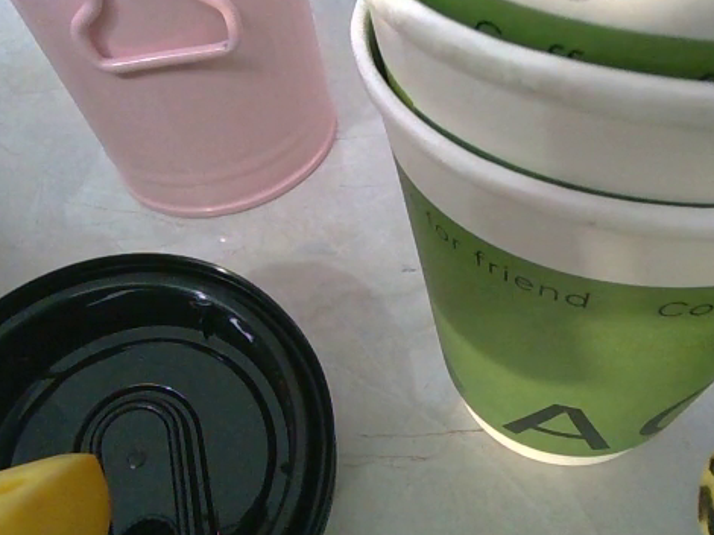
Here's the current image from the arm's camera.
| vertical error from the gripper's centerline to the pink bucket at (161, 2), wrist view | Up by 6.4 centimeters |
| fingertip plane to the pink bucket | 10.4 centimeters |
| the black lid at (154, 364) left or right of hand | Left |
